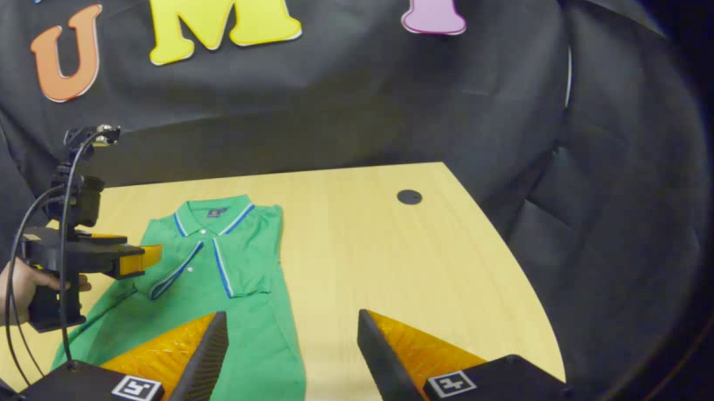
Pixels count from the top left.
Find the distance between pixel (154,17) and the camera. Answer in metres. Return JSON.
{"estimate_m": 0.367}
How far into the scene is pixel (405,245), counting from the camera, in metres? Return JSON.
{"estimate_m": 0.469}
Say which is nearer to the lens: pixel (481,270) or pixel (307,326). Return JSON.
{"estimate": "pixel (307,326)"}
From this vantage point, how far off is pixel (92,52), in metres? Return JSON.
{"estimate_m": 0.356}
